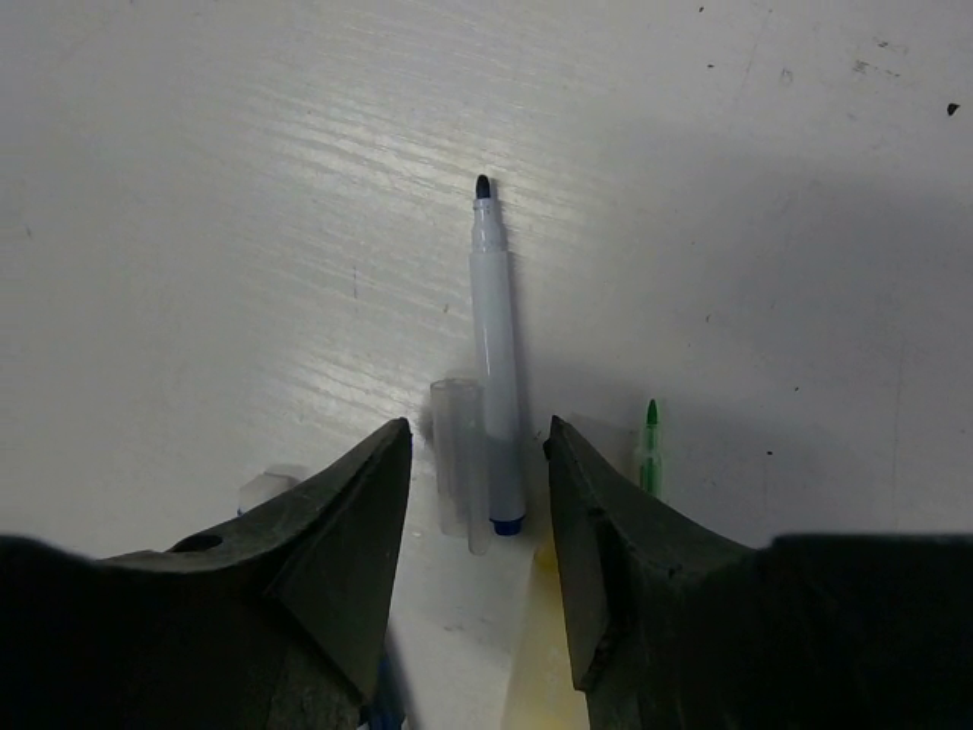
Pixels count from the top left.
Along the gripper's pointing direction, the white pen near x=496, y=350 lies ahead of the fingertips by 0.014 m.
